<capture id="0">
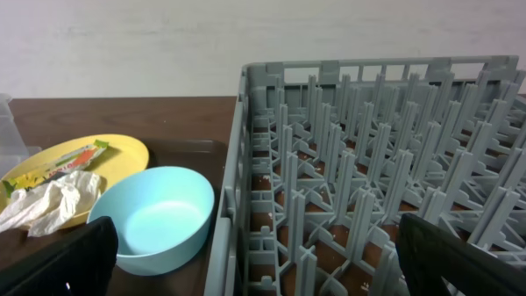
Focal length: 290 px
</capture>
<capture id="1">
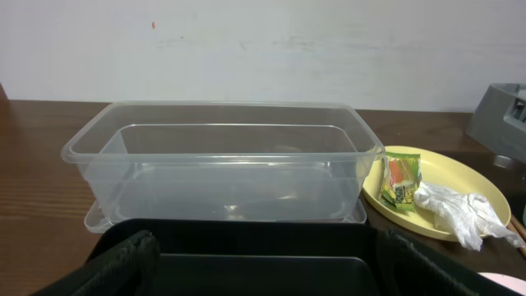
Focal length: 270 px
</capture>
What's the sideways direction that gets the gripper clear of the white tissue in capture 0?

right

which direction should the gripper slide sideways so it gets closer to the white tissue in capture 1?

right

